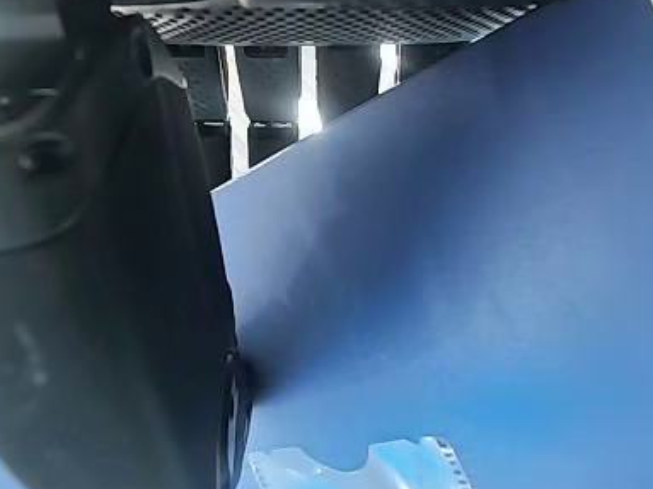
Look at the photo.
Q1. How far away does the blue folder at pixel (536, 351) sit from the point where this was shot? Use cm. No need to be exact. Tell me briefly.
A1. 9 centimeters or so.

Q2. How far from the camera would you say the spot at (619, 38) is? Use cm. No need to be exact. Tell me briefly.
A2. Close to 7 centimeters.

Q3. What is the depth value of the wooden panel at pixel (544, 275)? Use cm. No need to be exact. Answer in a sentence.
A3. I can't answer that: there isn't a wooden panel in the photo.

Q4. Length of the straight line joining the spot at (328, 225) and the spot at (520, 196)? Use cm. No need to be exact. Tell me briefly.
A4. Close to 3 centimeters.

